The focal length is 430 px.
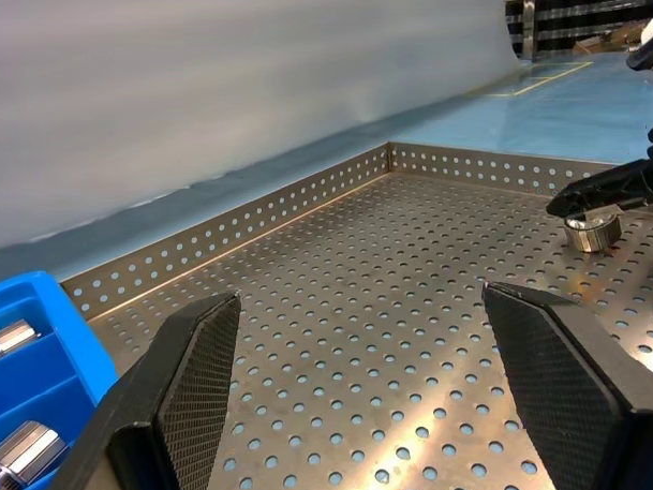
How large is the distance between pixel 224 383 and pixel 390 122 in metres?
0.746

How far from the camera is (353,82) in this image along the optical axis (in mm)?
764

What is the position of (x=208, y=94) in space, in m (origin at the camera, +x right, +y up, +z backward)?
(-0.165, 0.211, -0.590)

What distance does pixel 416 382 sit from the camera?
0.245 metres

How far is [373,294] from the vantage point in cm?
32.8

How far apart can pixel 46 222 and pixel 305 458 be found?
0.464 m

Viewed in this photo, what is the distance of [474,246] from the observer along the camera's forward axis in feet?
1.229

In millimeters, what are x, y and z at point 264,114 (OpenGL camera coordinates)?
(-97, 205, -661)

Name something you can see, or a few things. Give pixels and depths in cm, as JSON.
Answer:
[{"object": "lone roller", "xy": [593, 231], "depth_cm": 33.0}]

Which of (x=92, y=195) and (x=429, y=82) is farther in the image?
(x=429, y=82)

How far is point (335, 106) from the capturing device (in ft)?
2.473

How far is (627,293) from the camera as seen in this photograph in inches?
11.29

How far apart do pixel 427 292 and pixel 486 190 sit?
0.206m

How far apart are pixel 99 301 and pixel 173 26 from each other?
1.229 feet

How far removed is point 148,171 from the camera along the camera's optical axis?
571 millimetres

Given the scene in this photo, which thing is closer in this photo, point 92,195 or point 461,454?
point 461,454

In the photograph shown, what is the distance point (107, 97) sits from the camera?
1.666ft

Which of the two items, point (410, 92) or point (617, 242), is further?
point (410, 92)
